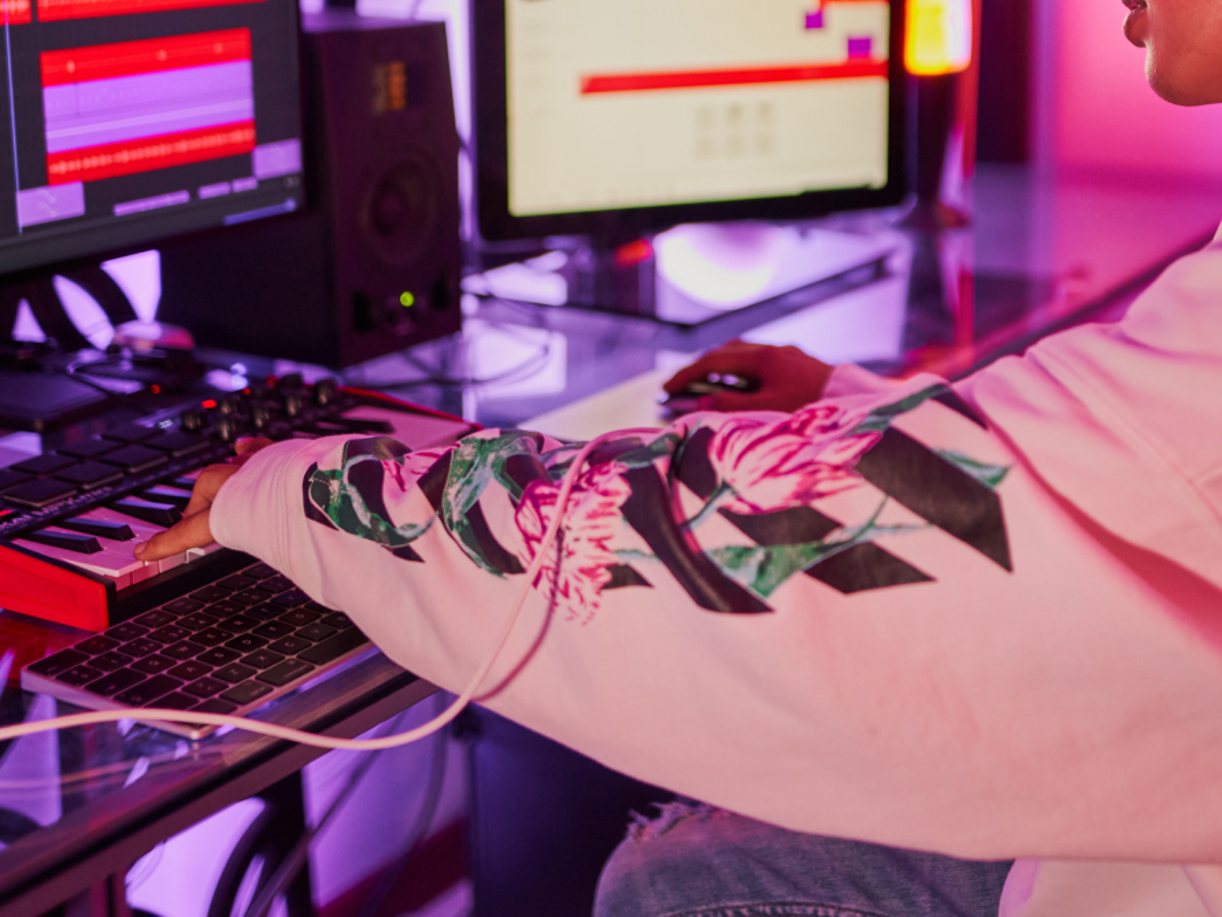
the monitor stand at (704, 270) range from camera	205.1 centimetres
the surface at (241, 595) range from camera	125.3 centimetres
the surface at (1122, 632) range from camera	98.9 centimetres
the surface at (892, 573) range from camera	102.7 centimetres
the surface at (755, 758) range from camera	105.7 centimetres
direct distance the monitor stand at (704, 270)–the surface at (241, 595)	83.8 centimetres
